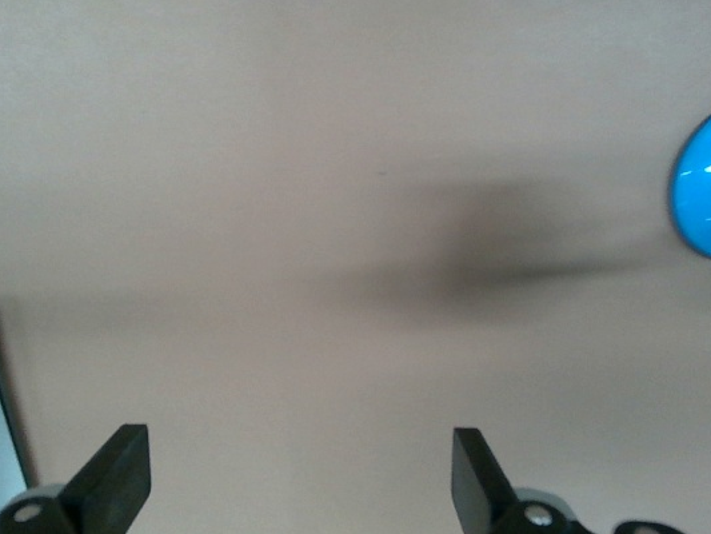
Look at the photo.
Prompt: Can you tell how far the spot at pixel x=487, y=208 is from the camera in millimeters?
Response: 421

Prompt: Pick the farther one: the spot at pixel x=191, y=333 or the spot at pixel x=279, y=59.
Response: spot at pixel x=191, y=333

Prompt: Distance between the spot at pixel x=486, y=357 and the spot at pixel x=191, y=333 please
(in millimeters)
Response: 257

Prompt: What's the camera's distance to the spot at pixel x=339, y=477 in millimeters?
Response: 492

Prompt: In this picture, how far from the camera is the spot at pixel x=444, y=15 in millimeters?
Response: 370

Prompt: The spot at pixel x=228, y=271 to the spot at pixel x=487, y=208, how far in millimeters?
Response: 216

